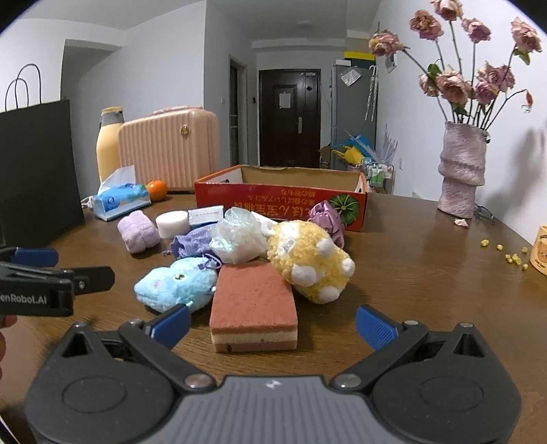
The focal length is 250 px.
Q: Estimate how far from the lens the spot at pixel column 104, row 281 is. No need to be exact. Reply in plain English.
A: Measured from the camera, the spot at pixel column 104, row 281 is 0.16 metres away.
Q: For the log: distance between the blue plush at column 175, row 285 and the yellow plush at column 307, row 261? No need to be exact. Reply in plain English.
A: The blue plush at column 175, row 285 and the yellow plush at column 307, row 261 are 0.12 metres apart.
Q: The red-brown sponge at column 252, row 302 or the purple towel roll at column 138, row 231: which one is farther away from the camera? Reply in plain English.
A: Comparing the purple towel roll at column 138, row 231 and the red-brown sponge at column 252, row 302, the more distant object is the purple towel roll.
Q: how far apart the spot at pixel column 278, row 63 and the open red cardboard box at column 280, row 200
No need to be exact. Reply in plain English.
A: A straight line from the spot at pixel column 278, row 63 to the open red cardboard box at column 280, row 200 would be 4.81 metres long.
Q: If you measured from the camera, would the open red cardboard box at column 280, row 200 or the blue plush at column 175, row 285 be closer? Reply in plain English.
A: Comparing how far the open red cardboard box at column 280, row 200 and the blue plush at column 175, row 285 are from the camera, the nearer is the blue plush.
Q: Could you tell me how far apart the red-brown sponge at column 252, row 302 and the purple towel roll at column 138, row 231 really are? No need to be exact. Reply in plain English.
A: Measured in 3D, the distance from the red-brown sponge at column 252, row 302 to the purple towel roll at column 138, row 231 is 0.23 metres.
